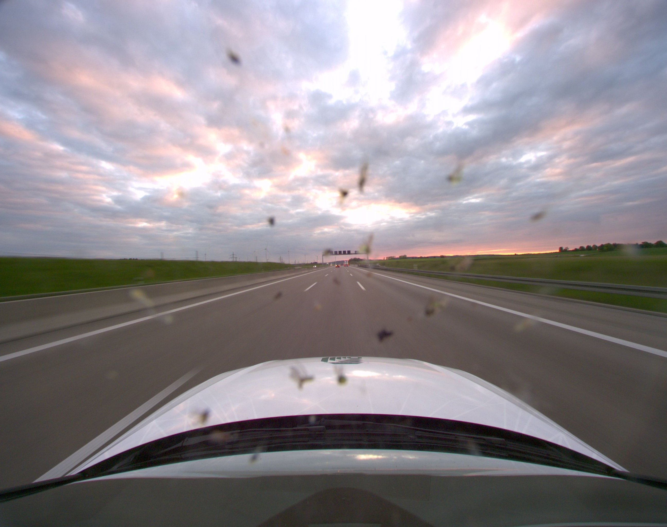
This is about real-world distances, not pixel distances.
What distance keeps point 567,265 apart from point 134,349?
17.5 m

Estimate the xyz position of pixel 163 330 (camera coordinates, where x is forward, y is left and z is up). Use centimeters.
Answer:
(591, 414, -160)

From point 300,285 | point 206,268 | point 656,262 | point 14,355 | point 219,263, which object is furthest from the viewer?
point 219,263

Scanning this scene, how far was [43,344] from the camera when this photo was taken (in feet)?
16.2

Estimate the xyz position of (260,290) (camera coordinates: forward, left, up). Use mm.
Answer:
(14972, 4643, -1676)

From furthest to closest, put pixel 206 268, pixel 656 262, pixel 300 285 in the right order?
1. pixel 206 268
2. pixel 300 285
3. pixel 656 262

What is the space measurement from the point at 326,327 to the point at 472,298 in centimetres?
716

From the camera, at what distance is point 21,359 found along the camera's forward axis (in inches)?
162

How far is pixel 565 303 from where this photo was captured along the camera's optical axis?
864cm

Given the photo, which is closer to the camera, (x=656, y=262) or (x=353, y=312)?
(x=353, y=312)

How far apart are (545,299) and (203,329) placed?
1193 centimetres

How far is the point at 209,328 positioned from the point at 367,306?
16.6ft

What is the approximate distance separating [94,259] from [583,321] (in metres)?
48.1

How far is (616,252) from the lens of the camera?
11.7 m

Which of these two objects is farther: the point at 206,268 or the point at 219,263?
the point at 219,263

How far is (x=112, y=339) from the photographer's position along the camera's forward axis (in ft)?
17.2

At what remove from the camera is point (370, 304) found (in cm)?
927

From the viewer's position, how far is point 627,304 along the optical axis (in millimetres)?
7768

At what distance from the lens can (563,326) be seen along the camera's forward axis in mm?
5688

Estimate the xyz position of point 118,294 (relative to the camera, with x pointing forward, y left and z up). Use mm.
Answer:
(7928, 6973, -1028)

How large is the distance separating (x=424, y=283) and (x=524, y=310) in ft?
34.6

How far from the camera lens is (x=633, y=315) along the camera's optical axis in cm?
663
